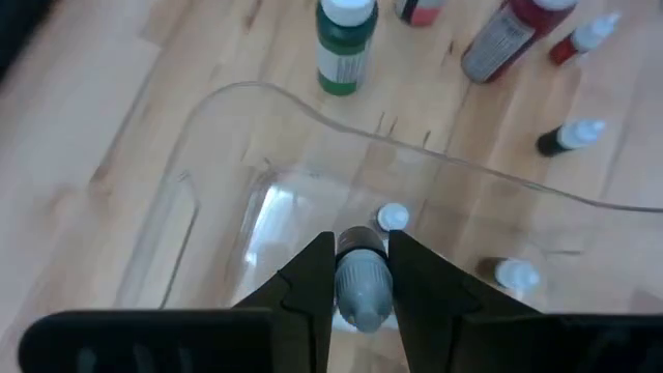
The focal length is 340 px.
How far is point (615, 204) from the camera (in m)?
0.252
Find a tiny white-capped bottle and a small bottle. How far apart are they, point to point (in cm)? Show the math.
Tiny white-capped bottle: pixel (576, 134), depth ~ 21.8 cm
Small bottle: pixel (337, 79), depth ~ 22.8 cm
Difference across the image ~ 16.2 cm
Depth difference = 22.8 - 21.8 = 1.0 cm
Straight-line distance = sqrt(difference across the image**2 + depth difference**2) = sqrt(16.2**2 + 1.0**2) = 16.2 cm
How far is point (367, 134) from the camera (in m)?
0.253
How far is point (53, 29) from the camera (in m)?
0.255
